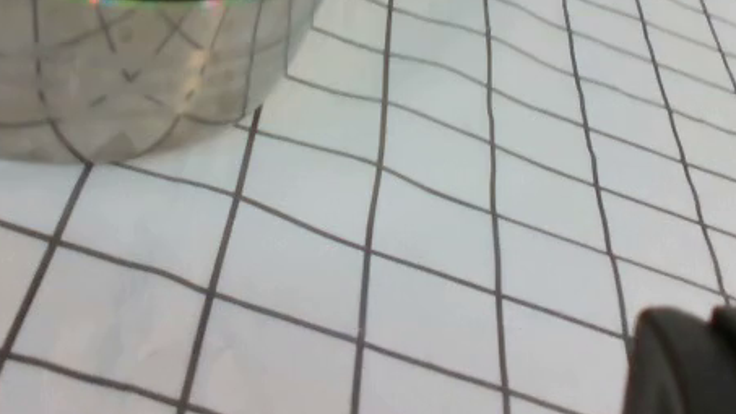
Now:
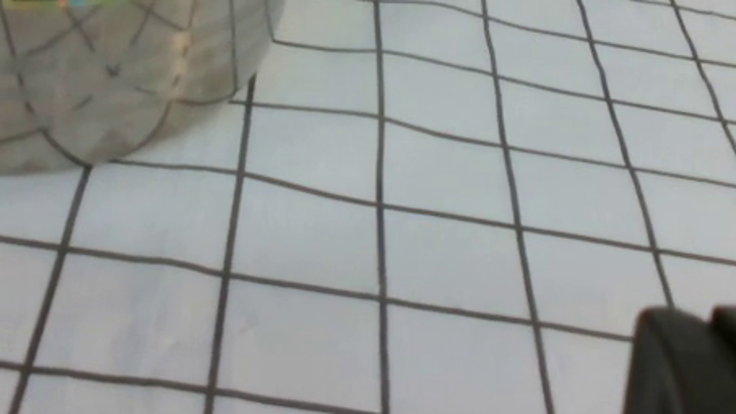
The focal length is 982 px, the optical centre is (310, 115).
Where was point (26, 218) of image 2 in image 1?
[23, 206]
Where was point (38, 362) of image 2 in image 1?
[15, 349]
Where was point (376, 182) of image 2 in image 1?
[366, 227]
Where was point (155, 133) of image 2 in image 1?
[159, 143]
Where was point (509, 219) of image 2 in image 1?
[490, 285]
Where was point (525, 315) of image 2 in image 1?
[496, 381]
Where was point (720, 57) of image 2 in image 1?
[706, 164]
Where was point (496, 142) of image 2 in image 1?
[486, 208]
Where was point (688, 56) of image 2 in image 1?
[676, 157]
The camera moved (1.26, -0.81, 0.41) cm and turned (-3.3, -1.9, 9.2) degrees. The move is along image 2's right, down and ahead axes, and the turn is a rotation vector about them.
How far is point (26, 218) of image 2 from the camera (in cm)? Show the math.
Match in image 1: (23, 206)
Lens distortion: small
Corrected for the turn = (23, 206) rotated by (3.3, 1.9, -9.2) degrees = (73, 190)
Parallax in x = 73 - 26 = 47 px
Pixels from centre = 73 - 310 = -237 px
Depth = (focal length * move right - pixels from centre * move ahead) / parallax = (982 * 1.26 - (-237) * 0.41) / 47 = (1237.32 - (-97.17)) / 47 = 1334.49 / 47 = 28.4 cm
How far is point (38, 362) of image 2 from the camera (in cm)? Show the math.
Match in image 1: (15, 349)
Lens distortion: small
Corrected for the turn = (15, 349) rotated by (3.3, 1.9, -9.2) degrees = (89, 329)
Parallax in x = 89 - 38 = 51 px
Pixels from centre = 89 - 310 = -221 px
Depth = (focal length * move right - pixels from centre * move ahead) / parallax = (982 * 1.26 - (-221) * 0.41) / 51 = (1237.32 - (-90.61)) / 51 = 1327.93 / 51 = 26.0 cm
